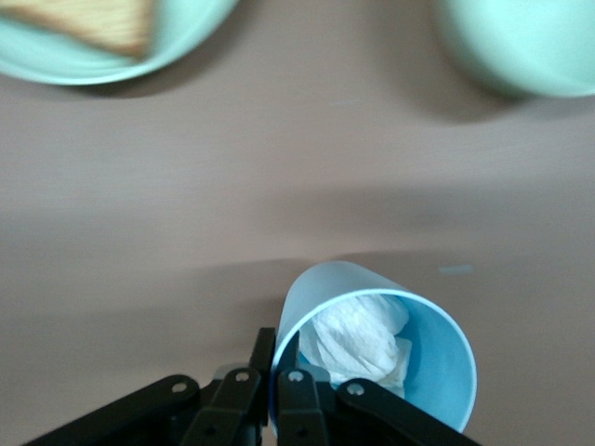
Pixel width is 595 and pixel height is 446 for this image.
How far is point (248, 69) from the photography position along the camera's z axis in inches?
8.85

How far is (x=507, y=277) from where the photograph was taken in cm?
25.0

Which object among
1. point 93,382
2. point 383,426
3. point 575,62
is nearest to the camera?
point 383,426

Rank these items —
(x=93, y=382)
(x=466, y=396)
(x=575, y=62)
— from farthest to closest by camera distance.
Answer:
(x=93, y=382)
(x=575, y=62)
(x=466, y=396)

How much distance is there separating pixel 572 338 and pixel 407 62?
227 millimetres

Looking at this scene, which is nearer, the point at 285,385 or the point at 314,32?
the point at 285,385

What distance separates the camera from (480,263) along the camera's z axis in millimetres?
248

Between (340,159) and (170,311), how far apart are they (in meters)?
0.150

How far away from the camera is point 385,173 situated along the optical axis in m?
0.237

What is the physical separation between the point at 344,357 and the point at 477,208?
0.144 meters

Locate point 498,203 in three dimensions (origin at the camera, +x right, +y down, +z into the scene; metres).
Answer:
(0.135, -0.016, 0.244)

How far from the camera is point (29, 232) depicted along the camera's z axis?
0.226 metres

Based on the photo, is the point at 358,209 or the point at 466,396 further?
the point at 358,209

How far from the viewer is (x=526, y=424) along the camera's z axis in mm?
262

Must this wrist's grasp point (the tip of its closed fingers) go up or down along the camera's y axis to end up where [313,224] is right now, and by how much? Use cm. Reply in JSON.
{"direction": "up", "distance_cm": 6.4}

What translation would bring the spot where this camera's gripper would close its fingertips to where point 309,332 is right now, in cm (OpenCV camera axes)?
(1.5, -1.1, 1.0)

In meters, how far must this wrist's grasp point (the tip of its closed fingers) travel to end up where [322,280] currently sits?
0.044

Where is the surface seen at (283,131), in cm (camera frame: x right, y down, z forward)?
(-1.1, -6.1, 23.0)

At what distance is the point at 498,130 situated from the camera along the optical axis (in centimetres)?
23.9

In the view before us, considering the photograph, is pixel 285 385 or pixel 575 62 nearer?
pixel 285 385

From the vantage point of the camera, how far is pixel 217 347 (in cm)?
24.1

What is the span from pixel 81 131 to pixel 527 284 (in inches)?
12.35

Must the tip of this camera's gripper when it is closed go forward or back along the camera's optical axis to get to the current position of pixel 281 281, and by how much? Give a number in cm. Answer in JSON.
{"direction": "forward", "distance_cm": 7.5}

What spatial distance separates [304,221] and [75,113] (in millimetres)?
157

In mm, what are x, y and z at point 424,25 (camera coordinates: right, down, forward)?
(79, -129, 228)

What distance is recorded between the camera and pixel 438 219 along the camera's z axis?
0.796 feet

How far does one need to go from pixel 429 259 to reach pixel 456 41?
137mm
